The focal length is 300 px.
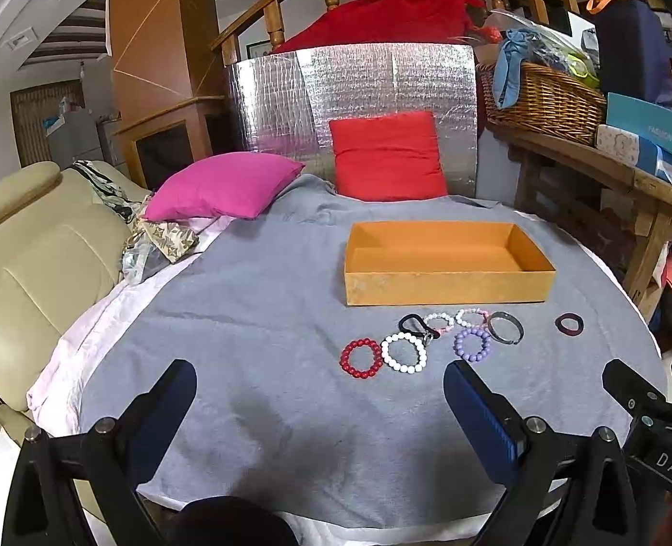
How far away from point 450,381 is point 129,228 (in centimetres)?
101.0

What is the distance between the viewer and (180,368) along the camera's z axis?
0.301 feet

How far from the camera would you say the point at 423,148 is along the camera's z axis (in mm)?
1000

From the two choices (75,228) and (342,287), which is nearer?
(342,287)

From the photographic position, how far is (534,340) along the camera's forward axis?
0.36 m

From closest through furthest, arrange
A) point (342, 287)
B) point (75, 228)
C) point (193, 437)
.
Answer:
point (193, 437) < point (342, 287) < point (75, 228)

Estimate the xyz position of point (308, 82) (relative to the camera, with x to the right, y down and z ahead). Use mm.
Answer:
(-99, -759, 993)

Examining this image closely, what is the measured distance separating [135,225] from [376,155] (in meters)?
0.87

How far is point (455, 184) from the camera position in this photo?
117.9 centimetres

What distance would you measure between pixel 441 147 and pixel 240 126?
848mm

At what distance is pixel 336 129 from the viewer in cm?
106.8

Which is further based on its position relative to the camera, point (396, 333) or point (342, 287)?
point (342, 287)

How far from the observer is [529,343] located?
0.36m

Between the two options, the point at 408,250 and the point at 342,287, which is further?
the point at 408,250

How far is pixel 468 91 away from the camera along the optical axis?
0.93 m

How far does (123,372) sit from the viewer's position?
38.1 cm

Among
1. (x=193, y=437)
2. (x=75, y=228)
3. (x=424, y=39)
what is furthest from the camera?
(x=424, y=39)

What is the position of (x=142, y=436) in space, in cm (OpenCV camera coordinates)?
(-5.3, 4.5, 5.9)

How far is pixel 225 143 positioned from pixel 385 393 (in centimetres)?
119.2

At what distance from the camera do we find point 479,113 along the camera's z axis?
0.98m

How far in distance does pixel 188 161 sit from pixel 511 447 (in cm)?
122.4

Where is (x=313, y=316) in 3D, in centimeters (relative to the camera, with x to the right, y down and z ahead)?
(-3.5, 7.0, 47.1)

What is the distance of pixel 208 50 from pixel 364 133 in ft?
2.56
